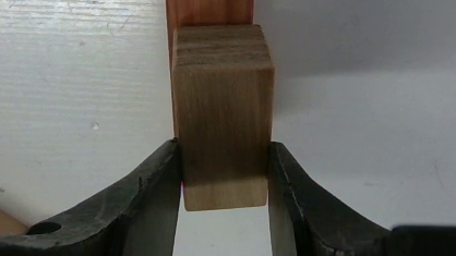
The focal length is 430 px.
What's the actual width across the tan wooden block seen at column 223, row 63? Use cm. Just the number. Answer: 3.0
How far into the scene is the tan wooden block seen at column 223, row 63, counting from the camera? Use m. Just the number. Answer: 0.128
